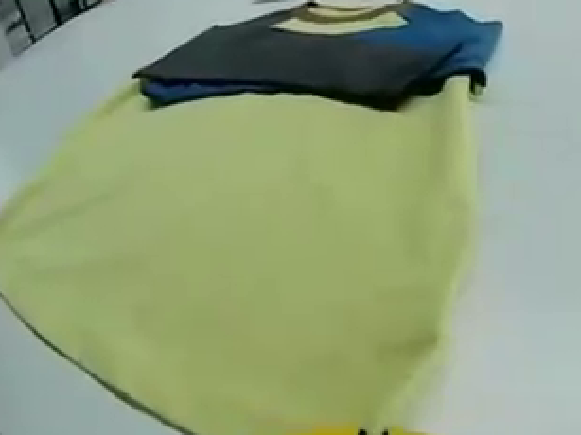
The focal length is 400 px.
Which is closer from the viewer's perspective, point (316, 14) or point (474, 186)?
point (474, 186)

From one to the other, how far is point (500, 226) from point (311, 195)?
3.64 inches

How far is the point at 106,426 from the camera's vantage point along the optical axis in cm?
13.8

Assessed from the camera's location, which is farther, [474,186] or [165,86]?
[165,86]

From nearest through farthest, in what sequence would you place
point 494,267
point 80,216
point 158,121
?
point 494,267 → point 80,216 → point 158,121

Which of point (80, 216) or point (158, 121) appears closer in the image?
point (80, 216)

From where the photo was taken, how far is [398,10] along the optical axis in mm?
375

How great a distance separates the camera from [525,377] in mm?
109

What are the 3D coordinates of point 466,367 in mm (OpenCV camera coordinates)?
(58, 51, 118)

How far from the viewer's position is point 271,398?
0.427 ft

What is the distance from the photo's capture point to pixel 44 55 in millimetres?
974

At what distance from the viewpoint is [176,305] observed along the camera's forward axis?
172mm

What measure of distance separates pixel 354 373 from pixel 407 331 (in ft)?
0.081

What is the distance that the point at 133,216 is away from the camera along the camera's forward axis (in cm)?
23.0

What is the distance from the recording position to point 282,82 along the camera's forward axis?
0.965 ft

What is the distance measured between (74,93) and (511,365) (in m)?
0.582

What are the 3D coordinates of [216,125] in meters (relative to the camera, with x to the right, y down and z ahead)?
(-0.054, -0.066, 0.280)

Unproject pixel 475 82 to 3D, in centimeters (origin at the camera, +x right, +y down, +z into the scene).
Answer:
(12.0, -9.3, 23.6)

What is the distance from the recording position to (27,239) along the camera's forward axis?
25.5cm

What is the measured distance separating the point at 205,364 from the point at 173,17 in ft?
2.264

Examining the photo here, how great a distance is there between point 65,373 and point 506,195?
0.229 metres

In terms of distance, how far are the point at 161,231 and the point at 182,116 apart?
0.433ft

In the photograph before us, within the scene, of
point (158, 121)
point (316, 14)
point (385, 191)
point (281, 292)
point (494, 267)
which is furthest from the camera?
point (316, 14)
